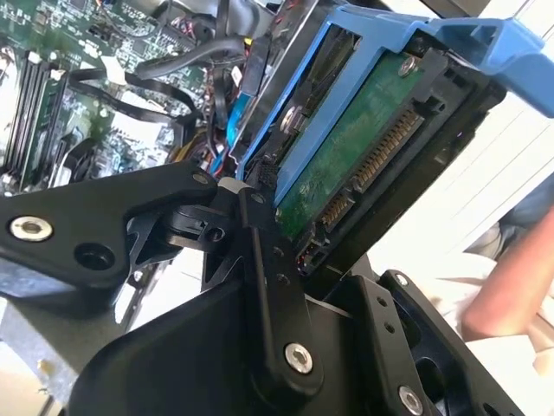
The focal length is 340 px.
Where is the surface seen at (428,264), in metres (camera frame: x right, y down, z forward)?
(0.219, 0.082, 0.490)

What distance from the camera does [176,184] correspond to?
0.10 metres

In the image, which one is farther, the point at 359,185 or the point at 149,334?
the point at 359,185

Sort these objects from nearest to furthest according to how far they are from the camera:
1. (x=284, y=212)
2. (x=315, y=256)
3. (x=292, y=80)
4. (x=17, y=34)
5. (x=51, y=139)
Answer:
(x=315, y=256) < (x=284, y=212) < (x=292, y=80) < (x=17, y=34) < (x=51, y=139)

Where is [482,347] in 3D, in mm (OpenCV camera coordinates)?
(345, 235, 567)

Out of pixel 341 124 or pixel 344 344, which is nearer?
pixel 344 344

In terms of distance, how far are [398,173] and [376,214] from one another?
1.3cm

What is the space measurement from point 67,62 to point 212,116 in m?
0.16

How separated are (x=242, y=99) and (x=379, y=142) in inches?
7.39

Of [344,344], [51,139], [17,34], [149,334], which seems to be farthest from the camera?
[51,139]

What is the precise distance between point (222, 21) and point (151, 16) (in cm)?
11.2

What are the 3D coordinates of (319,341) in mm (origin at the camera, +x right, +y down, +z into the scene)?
(10, 31, 80)

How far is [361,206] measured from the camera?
99 millimetres

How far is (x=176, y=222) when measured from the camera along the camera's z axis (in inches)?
3.94

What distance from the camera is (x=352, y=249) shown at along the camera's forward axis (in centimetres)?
10.3

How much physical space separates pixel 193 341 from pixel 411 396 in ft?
0.15

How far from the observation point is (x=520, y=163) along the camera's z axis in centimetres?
40.6

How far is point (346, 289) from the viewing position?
10.3 cm

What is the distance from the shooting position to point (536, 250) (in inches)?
21.62

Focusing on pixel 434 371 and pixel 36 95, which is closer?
pixel 434 371

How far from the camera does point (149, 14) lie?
308 mm

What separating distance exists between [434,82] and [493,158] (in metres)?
0.39

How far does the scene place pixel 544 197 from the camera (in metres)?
0.67
